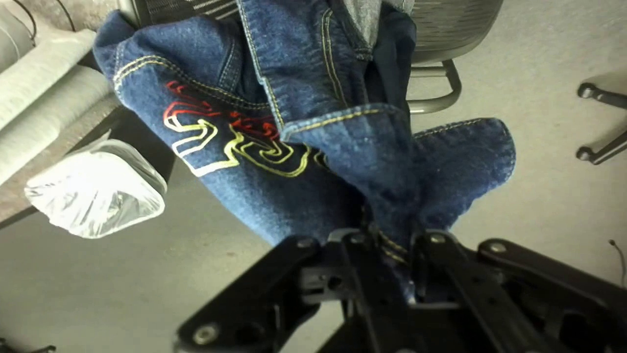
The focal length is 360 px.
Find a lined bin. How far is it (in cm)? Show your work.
Location: (98, 186)
Opposite edges: (72, 152), (122, 229)
Size in pixels = √((122 − 72)² + (229 − 152)²) = 92 px
Actual size ≈ 27.9 cm
Distance = focal length × actual size ÷ size in pixels = 360 × 27.9 ÷ 92 = 109.2 cm
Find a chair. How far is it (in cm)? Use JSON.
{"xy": [455, 29], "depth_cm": 85.7}
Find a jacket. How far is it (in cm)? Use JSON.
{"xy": [313, 64], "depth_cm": 16.6}
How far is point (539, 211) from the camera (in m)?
1.907
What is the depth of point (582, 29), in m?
1.298
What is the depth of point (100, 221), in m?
1.139
